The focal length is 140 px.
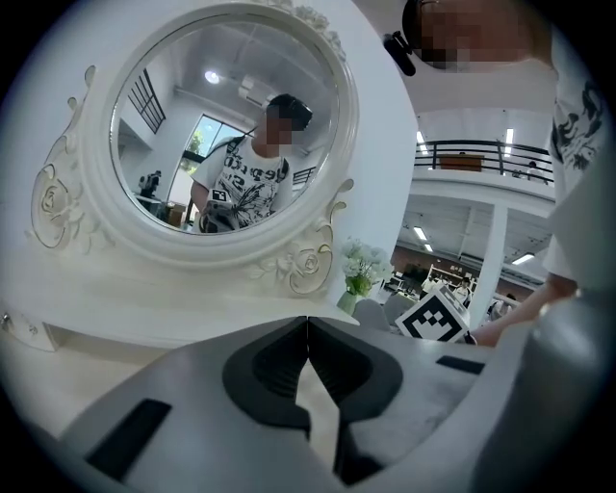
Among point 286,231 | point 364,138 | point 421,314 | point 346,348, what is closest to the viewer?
point 346,348

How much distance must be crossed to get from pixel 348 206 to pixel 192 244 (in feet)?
1.232

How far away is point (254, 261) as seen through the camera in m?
0.259

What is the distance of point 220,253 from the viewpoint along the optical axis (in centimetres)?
21.2

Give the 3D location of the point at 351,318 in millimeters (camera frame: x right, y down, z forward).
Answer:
(106, 175, 326)

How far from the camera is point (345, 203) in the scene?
0.335m

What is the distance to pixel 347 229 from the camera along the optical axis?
0.422 metres

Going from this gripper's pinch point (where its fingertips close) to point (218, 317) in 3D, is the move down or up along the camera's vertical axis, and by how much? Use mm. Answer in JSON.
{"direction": "down", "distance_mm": 61}

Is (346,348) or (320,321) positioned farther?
(320,321)

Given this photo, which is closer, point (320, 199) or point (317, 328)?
point (317, 328)

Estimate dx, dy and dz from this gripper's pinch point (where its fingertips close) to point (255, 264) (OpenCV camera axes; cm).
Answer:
(-10.7, -2.0, 15.3)

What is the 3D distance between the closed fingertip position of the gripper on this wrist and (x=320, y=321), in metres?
0.014

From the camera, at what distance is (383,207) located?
0.556 m

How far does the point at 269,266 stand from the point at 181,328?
0.182 meters

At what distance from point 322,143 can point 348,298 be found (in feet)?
1.356

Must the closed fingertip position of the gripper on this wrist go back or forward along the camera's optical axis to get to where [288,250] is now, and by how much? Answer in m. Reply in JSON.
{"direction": "forward", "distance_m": 0.185}

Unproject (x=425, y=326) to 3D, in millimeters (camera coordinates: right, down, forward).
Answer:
(144, 99, 136)

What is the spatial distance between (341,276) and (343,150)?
33.0 cm

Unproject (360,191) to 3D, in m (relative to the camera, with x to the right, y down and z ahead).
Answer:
(0.161, -0.171, 0.420)

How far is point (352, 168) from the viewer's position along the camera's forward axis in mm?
371

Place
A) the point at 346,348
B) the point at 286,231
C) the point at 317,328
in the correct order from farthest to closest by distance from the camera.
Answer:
the point at 286,231
the point at 317,328
the point at 346,348

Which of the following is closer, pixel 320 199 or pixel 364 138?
pixel 320 199

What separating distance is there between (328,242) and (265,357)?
307 mm

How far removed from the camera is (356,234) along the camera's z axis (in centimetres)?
46.2

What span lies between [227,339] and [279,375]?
3.7cm

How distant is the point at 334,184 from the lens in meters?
0.306

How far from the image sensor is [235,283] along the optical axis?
0.824ft
